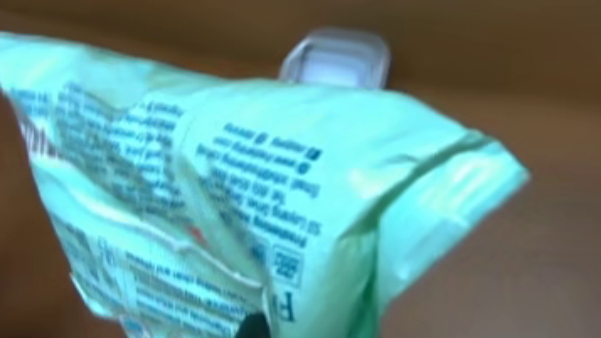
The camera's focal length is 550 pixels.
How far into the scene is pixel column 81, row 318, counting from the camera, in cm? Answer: 52.6
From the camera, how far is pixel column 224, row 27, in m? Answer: 0.631
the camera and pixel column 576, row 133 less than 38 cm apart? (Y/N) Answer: N
